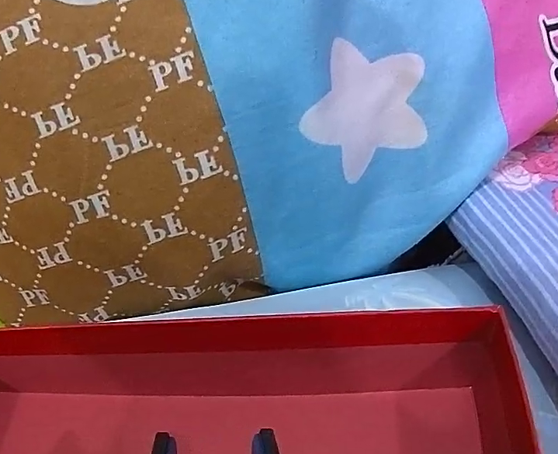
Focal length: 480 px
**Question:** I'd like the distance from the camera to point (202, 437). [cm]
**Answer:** 17.8cm

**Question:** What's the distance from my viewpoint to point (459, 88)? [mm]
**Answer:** 206mm

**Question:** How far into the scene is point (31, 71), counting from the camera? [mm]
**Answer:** 163mm

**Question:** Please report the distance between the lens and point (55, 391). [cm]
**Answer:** 20.0cm

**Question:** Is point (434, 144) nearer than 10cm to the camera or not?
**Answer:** no

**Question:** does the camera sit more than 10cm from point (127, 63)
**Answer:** yes

